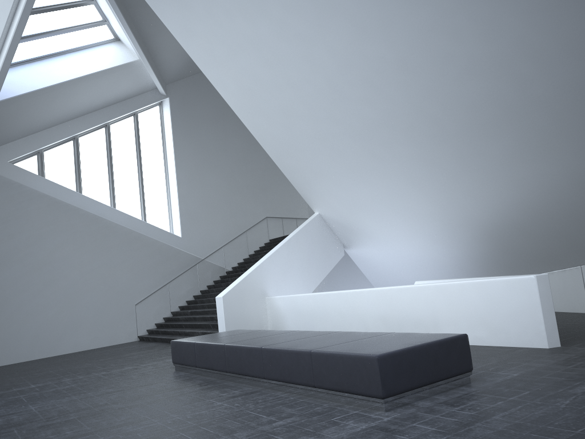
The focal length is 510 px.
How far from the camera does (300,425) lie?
4997 millimetres

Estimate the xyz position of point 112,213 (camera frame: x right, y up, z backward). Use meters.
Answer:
(-6.43, 0.21, -18.13)

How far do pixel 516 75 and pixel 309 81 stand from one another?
183 inches

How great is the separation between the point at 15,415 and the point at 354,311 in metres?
6.62

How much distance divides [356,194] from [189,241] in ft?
28.0

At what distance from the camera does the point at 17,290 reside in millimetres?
15259

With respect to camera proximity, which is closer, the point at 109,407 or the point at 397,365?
the point at 397,365

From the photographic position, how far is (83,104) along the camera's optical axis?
17.3 metres

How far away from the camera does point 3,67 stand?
12.7m

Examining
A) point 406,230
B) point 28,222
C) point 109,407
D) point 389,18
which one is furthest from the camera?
point 28,222

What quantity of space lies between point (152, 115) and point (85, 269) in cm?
726

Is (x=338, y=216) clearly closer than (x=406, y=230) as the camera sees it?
No

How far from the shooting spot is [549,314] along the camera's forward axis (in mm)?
7604

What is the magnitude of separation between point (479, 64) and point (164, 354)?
9.72 meters

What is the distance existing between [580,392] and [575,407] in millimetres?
524

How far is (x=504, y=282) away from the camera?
8.09 m

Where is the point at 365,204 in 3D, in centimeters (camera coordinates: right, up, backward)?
(215, 43, -1499)

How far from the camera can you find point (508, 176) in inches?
396

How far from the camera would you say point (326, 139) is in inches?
511

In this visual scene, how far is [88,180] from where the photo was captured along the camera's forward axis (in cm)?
1827

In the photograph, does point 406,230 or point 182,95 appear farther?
point 182,95

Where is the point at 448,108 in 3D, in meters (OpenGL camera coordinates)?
(2.88, 2.05, -9.39)

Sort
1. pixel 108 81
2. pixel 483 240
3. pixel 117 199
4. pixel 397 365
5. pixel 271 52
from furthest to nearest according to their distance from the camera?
pixel 117 199, pixel 108 81, pixel 483 240, pixel 271 52, pixel 397 365
